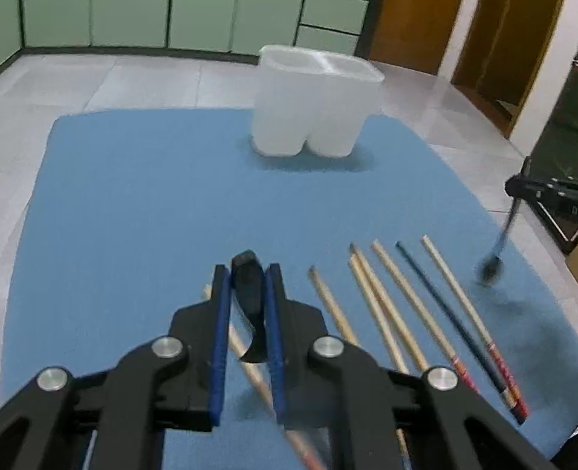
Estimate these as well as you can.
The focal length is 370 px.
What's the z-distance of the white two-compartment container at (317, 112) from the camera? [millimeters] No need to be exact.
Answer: 438 mm.
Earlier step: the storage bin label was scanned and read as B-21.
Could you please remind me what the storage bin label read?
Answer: B-21
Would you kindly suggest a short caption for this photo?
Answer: Gripper above sticks on a blue surface
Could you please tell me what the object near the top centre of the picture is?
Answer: A white two-part container
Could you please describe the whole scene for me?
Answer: A dark gripper reaches in over a blue tabletop, holding a small black object between its fingers. Several slender sticks, mostly light wood with some red ends, lie in front of it, and a white two-part container stands at the far edge. Another dark tool comes in from the right, and a pale floor is visible behind.
